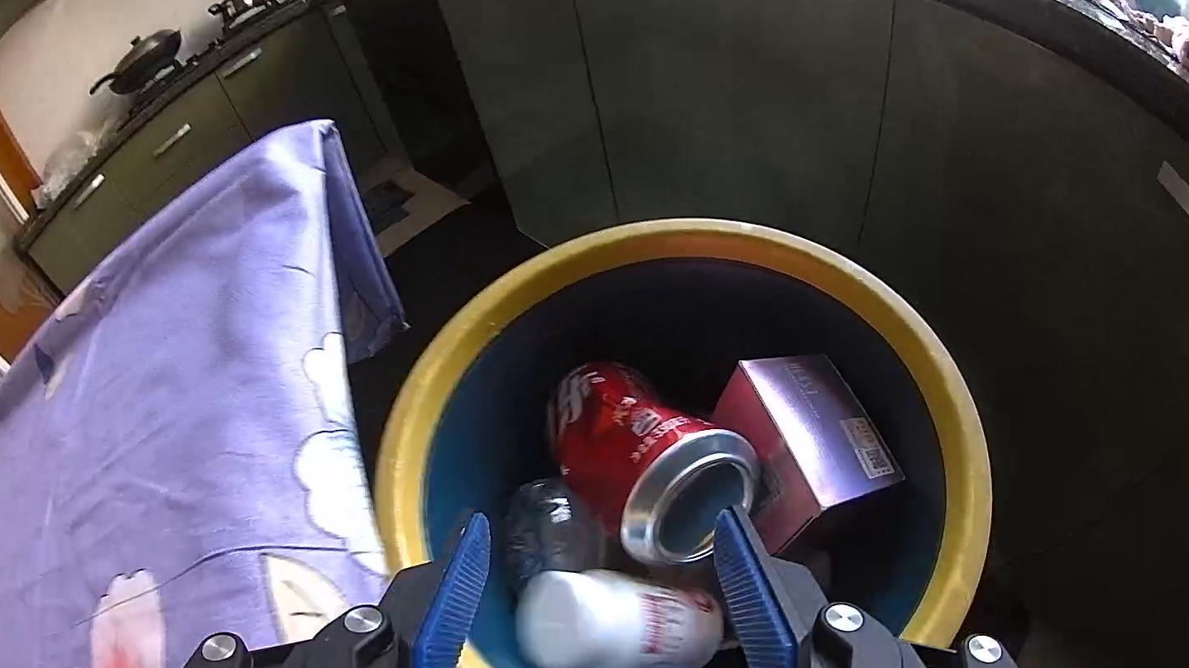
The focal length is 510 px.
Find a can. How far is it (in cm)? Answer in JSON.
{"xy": [657, 473], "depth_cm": 19.6}
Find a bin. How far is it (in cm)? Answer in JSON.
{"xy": [684, 298], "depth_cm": 25.4}
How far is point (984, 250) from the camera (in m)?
0.34
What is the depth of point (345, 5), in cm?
96.2
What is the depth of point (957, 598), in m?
0.13
